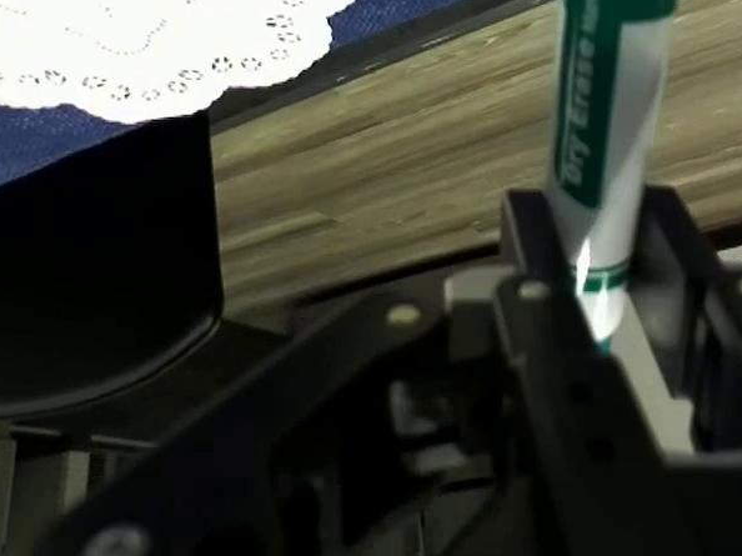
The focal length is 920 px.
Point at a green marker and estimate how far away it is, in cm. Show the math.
Pixel: (617, 46)
Endpoints: (557, 54), (666, 68)
Size in pixels = √((666 − 557)² + (68 − 54)²) = 110 px
Real size ≈ 1.6 cm
Depth = focal length × real size / size in pixels = 920 × 1.6 / 110 = 13.4 cm
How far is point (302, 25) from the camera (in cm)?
48.1
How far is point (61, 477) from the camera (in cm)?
460.5
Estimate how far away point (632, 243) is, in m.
0.155
